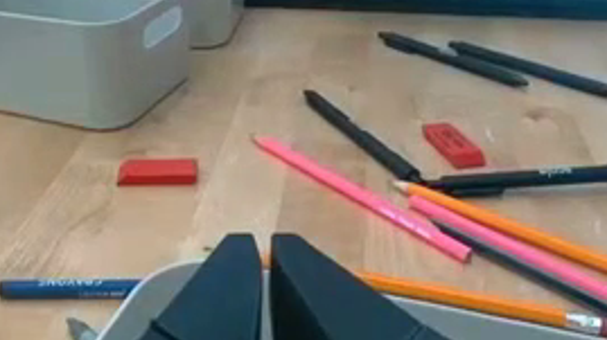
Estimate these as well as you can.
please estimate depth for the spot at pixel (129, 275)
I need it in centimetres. 35.9 centimetres
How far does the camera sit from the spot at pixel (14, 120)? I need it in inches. 19.7 inches
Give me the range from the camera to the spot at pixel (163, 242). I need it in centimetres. 38.5 centimetres
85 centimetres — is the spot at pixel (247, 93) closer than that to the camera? Yes
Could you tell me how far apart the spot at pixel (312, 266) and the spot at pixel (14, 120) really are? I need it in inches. 18.1 inches
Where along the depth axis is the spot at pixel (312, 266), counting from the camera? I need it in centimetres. 9.4 centimetres
